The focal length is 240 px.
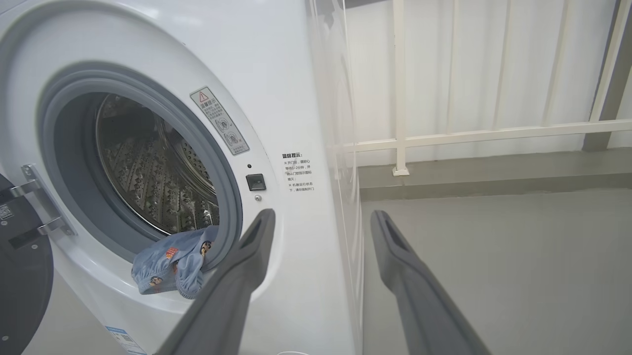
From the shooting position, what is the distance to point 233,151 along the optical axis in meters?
0.282

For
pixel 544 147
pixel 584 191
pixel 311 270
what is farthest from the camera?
pixel 544 147

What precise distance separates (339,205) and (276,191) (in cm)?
7.8

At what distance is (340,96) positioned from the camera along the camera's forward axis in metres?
0.343

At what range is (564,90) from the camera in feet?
2.770

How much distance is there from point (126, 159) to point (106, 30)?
1.133ft

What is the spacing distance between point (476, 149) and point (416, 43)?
1.844 ft

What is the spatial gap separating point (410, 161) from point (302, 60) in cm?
108.2

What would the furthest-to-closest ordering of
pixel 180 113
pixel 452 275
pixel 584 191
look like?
pixel 584 191 → pixel 452 275 → pixel 180 113

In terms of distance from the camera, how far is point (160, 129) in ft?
2.050

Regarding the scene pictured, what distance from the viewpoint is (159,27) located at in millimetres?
219

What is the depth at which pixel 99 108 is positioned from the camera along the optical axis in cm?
36.7

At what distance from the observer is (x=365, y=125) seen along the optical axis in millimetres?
1032

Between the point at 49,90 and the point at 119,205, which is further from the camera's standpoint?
the point at 119,205

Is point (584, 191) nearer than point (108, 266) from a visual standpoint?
No

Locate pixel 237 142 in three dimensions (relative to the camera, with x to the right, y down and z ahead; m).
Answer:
(-0.089, -0.042, 0.275)

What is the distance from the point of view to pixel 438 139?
0.983 m

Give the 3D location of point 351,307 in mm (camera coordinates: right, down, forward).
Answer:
(52, 186, 349)

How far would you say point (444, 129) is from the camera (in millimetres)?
1005

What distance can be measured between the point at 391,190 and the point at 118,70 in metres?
0.979

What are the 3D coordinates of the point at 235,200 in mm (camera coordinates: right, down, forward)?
(-104, 29, 316)

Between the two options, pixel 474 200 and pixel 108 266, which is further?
pixel 474 200

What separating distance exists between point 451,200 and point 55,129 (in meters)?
1.169
